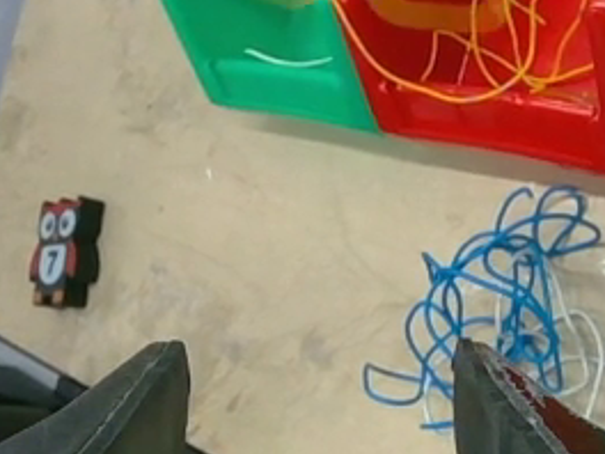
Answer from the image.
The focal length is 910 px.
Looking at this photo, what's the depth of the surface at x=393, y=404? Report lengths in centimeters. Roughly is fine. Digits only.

39

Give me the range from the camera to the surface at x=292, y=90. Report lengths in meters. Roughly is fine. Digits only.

0.41

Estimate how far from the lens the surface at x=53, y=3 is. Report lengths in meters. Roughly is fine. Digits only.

0.68

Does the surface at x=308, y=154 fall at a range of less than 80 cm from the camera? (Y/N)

Y

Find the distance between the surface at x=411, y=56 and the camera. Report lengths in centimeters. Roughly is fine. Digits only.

37

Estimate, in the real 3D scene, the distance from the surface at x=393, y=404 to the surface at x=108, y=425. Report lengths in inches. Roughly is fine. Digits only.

12

